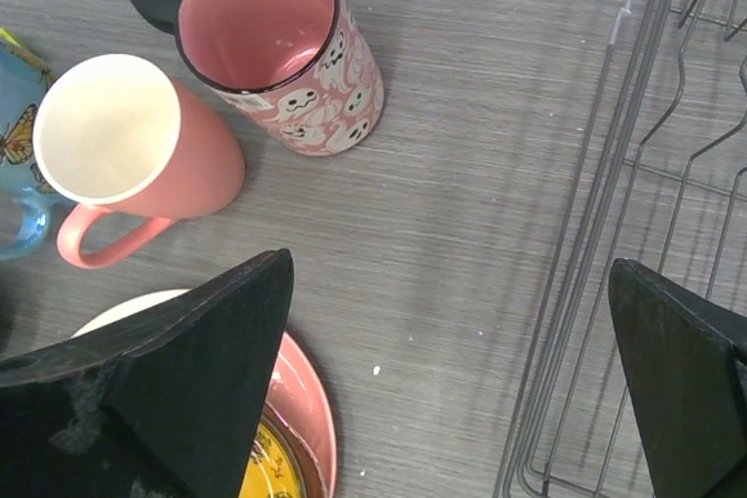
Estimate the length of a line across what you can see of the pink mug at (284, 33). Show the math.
Actual size ≈ 8.2 cm
Opposite edges: (198, 75), (346, 4)
Apparent size = sqrt((346 - 198)^2 + (75 - 4)^2) = 164 px
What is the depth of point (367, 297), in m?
0.364
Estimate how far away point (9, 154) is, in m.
0.307
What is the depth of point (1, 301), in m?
0.384
